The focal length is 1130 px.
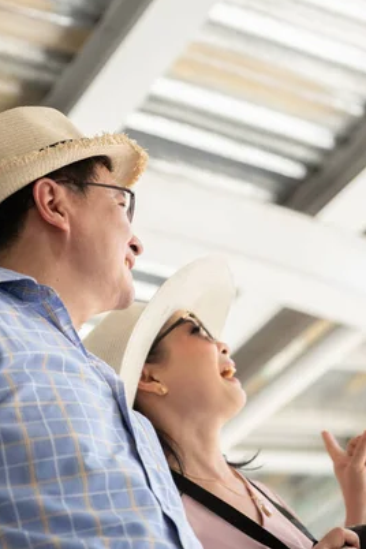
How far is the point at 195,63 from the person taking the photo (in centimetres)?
407

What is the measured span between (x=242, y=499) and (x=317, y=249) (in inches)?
94.3

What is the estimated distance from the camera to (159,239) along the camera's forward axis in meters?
4.39

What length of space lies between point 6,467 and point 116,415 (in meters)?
0.26

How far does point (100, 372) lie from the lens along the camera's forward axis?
1.84 meters

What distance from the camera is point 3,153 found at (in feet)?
7.07

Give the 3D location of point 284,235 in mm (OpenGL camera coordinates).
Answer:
(414, 158, -4612)

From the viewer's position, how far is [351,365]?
667 centimetres

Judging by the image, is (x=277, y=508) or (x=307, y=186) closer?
(x=277, y=508)

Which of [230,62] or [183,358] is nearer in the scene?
[183,358]

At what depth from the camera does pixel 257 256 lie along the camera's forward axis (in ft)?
15.1

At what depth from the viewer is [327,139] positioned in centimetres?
453

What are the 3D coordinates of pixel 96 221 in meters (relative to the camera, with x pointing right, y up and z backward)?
(-0.16, 0.10, -2.11)

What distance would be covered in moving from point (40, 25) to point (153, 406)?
5.69 feet

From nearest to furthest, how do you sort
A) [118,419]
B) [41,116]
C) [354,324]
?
[118,419], [41,116], [354,324]

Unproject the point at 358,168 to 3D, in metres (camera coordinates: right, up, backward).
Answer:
(0.69, 0.42, -4.49)

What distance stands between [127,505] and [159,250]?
2898 mm

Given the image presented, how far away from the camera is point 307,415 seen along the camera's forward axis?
281 inches

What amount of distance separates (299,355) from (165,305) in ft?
10.7

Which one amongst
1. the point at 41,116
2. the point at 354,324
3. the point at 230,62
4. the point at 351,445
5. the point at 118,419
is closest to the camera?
the point at 118,419

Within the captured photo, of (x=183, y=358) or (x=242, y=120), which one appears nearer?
(x=183, y=358)

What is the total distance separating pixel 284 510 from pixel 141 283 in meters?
2.66

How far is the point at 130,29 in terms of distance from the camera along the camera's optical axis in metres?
3.65
